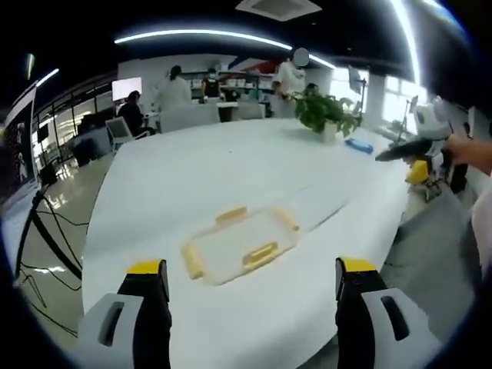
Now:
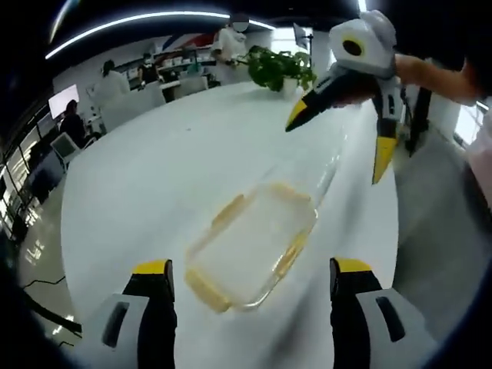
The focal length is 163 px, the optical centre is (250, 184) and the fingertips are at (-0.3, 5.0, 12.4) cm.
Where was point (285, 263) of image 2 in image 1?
[252, 262]
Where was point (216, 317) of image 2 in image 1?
[189, 280]
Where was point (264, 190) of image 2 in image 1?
[266, 211]
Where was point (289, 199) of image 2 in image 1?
[283, 223]
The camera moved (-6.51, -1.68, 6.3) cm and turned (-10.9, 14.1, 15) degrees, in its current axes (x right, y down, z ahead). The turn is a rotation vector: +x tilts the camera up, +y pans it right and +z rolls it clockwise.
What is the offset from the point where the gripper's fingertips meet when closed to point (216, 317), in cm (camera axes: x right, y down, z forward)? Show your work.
Same point in image 1: (189, 280)
Lens distortion: too large to triangulate
Estimated depth ≈ 13.1 cm
Right of the camera ≈ -3.7 cm
Down from the camera ≈ 14.4 cm
Offset = (right, down, depth) − fingertips = (-3.7, 14.4, 13.1) − (-0.3, 5.0, 12.4) = (-3.4, 9.4, 0.7) cm
Is that point where the fingertips would close? no
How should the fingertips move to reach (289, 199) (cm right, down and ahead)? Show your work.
Same point in image 1: (283, 223)
Lens distortion: small
Without the rotation = (283, 223) rotated by (10.9, -14.1, -15) degrees = (247, 187)
Parallax in x = 247 − 289 = -42 px
Pixels from centre = 247 − 250 = -3 px
Depth = (focal length × move right − pixels from centre × move ahead) ÷ parallax = (163 × (-6.51) − (-3) × 6.3) ÷ (-42) = (-1061.13 − (-18.9)) ÷ (-42) = -1042.23 ÷ (-42) = 24.8 cm
Right of the camera = (x − centre x) × depth ÷ focal length = (289 − 250) × 24.8 ÷ 163 = 5.9 cm
Down from the camera = (y − centre y) × depth ÷ focal length = (199 − 184) × 24.8 ÷ 163 = 2.3 cm
Offset = (right, down, depth) − fingertips = (5.9, 2.3, 24.8) − (-0.3, 5.0, 12.4) = (6.2, -2.7, 12.4) cm
Is that point where the fingertips would close? no
